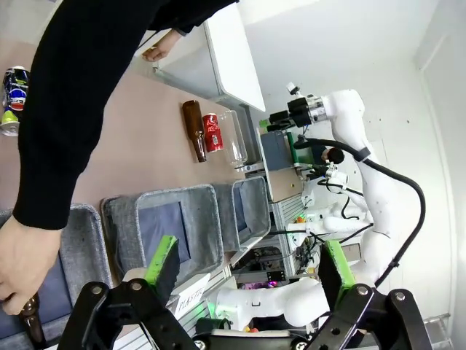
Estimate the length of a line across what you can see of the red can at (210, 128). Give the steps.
True size ≈ 13.2 cm
Opposite edges: (208, 114), (215, 151)
Apparent size = √((215 - 208)² + (151 - 114)²) = 38 px
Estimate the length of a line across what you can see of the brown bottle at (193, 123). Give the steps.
True size ≈ 19.6 cm
Opposite edges: (189, 100), (202, 161)
Apparent size = √((202 - 189)² + (161 - 100)²) = 62 px
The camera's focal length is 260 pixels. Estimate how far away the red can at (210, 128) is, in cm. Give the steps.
Depth = focal length × true size / apparent size = 260 × 13.2 / 38 = 90.3 cm
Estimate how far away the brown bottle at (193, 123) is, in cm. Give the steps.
Depth = focal length × true size / apparent size = 260 × 19.6 / 62 = 82.2 cm
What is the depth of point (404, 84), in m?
2.939
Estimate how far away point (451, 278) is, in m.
2.580
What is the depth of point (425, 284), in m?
2.783
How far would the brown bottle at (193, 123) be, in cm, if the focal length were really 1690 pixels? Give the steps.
Depth = focal length × true size / apparent size = 1690 × 19.6 / 62 = 534.3 cm
